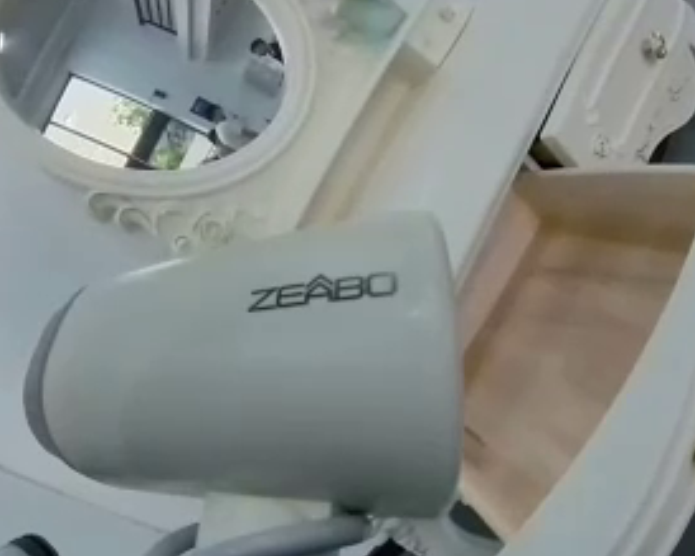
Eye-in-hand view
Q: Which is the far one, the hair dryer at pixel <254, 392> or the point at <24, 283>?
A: the point at <24, 283>
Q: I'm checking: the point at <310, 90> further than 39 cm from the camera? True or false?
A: true
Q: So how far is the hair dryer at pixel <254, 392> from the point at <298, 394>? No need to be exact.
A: roughly 1 cm
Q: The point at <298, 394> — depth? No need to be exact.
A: roughly 8 cm
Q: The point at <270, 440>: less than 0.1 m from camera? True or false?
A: true
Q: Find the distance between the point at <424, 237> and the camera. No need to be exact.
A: roughly 9 cm
